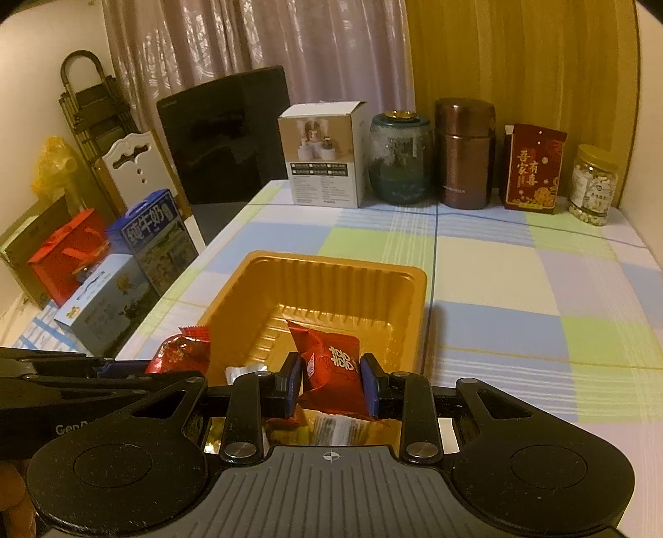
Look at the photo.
Q1. Tell me the distance between the camera and point (402, 306). Answer in centimetres.
A1. 33.2

Q2. Relative to the camera, is the brown canister seen at (463, 155) farther off than the red gift box seen at (65, 257)?
A2. No

Q3. Give me the depth of point (263, 222). Answer in centimetres.
A3. 57.5

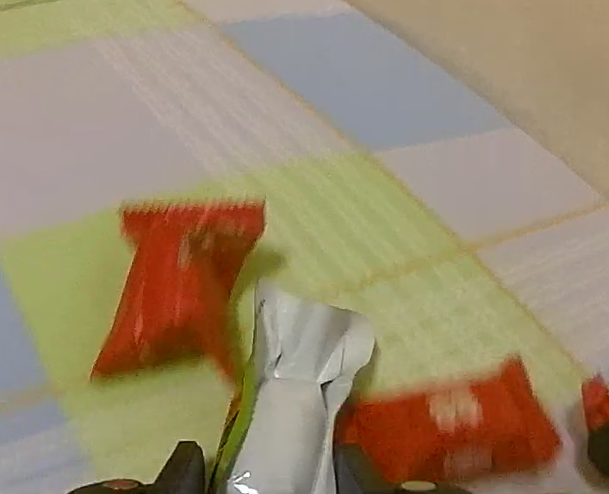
Q4. Tell me the distance between the camera and the silver packet seen at (289, 435). Answer in centimetres.
A4. 14.6

Q5. Relative to the camera, is point (133, 83) farther off than point (10, 263)?
A5. Yes

Q6. Give me the depth of point (4, 413). Answer in centimetres.
A6. 17.5

